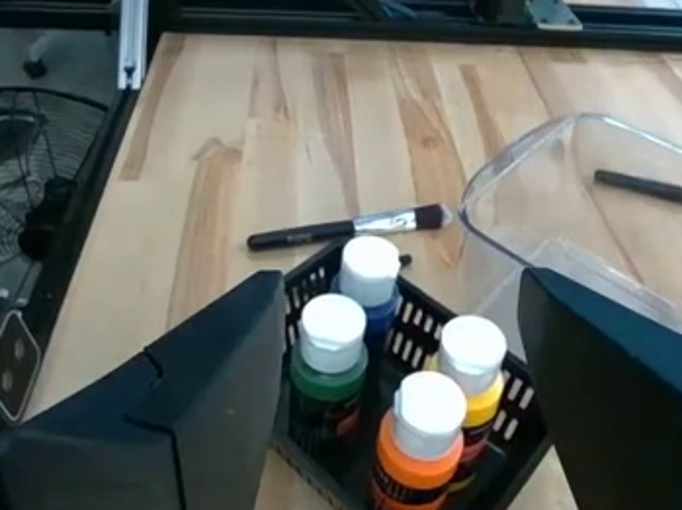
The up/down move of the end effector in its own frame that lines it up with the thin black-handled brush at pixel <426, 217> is 11.9 centimetres down.
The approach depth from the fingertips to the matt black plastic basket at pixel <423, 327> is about 20.4 centimetres.
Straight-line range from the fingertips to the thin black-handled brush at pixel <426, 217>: 35.2 centimetres.
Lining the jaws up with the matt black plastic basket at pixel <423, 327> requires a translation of 2.4 centimetres to the right and 13.2 centimetres down.
